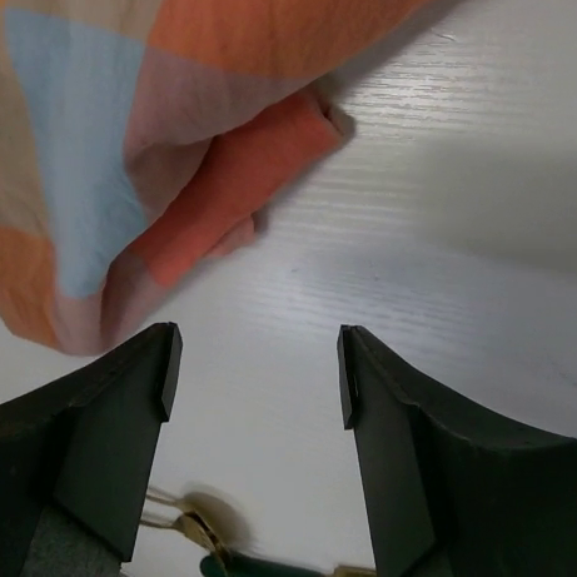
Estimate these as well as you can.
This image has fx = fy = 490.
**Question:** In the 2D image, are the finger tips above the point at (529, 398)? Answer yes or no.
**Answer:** yes

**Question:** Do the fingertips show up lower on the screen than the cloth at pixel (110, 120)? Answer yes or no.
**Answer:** yes

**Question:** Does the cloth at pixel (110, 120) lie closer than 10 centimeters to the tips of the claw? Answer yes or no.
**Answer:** yes

